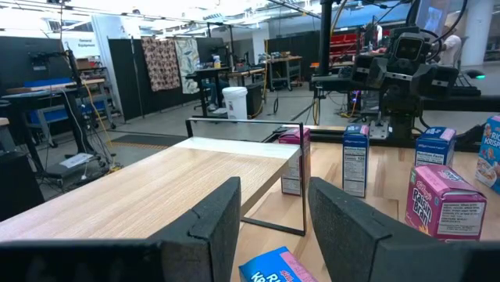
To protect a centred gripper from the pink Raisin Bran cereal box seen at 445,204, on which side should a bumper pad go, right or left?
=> right
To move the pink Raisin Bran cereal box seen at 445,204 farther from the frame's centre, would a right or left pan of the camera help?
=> left
